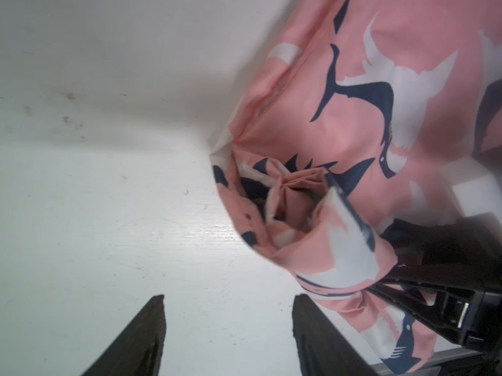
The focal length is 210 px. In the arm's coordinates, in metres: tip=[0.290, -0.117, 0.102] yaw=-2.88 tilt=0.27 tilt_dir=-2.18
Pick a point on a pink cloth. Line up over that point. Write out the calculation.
Pink cloth: pixel (387, 88)
Going straight down, the gripper lands at: (210, 215)
Offset right in the picture ≈ 0.144 m
Offset up in the picture ≈ 0.097 m
Picture right, in the arm's axes = (cos(yaw), sin(yaw)) = (cos(-2.88), sin(-2.88)) = (-0.966, -0.259)
Picture up, in the arm's axes = (-sin(yaw), cos(yaw)) = (0.259, -0.966)
Move = offset right * picture right + offset up * picture up = 0.144 * (-0.966, -0.259) + 0.097 * (0.259, -0.966) = (-0.114, -0.131) m
Goal = tip + move = (0.290, -0.117) + (-0.114, -0.131) = (0.176, -0.248) m
Distance to move = sqrt((-0.114)^2 + (-0.131)^2) = 0.174 m
Lined up before the move (within 0.02 m)? 0.174 >= 0.02, so no
